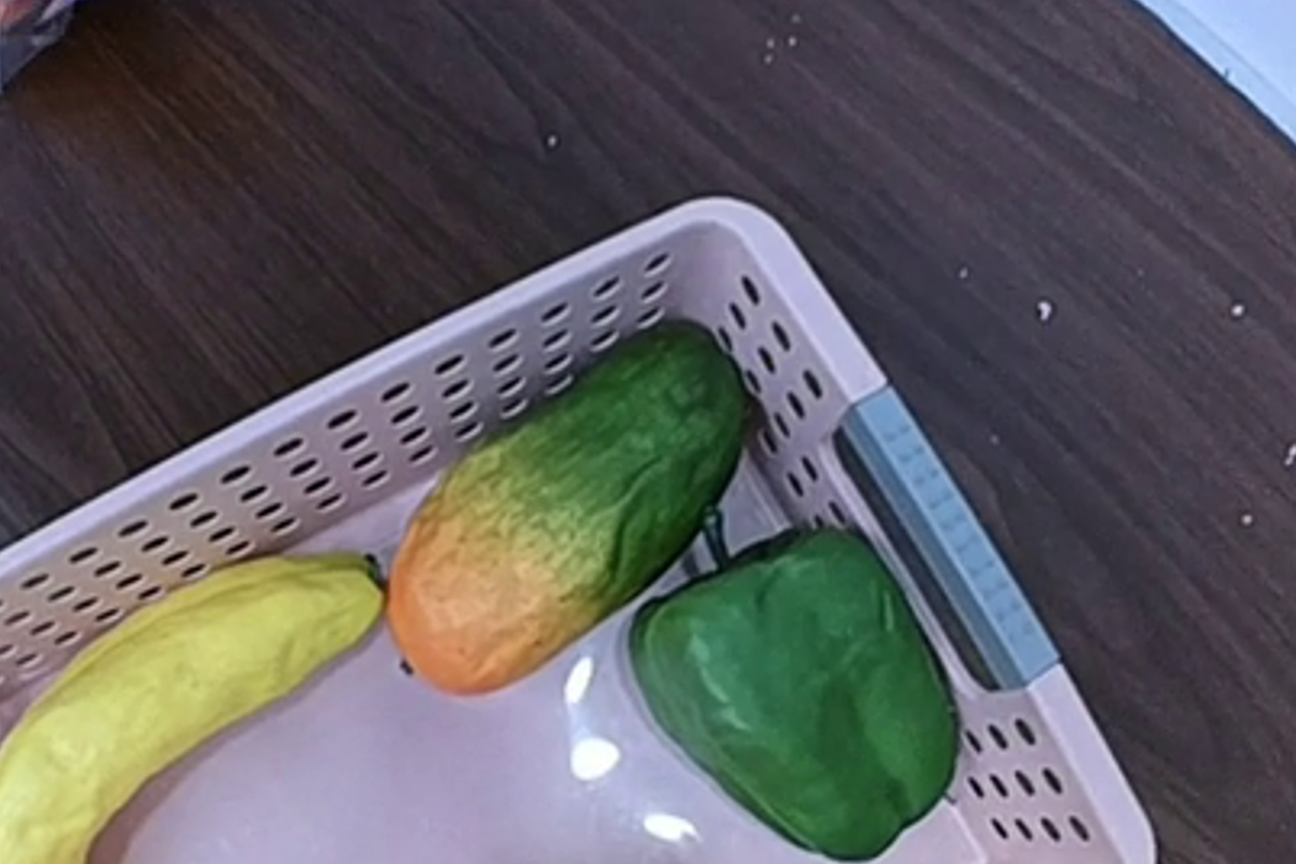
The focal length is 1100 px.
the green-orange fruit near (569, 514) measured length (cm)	11.4
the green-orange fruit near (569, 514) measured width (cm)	5.3
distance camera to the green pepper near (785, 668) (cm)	25.2
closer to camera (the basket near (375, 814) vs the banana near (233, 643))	banana
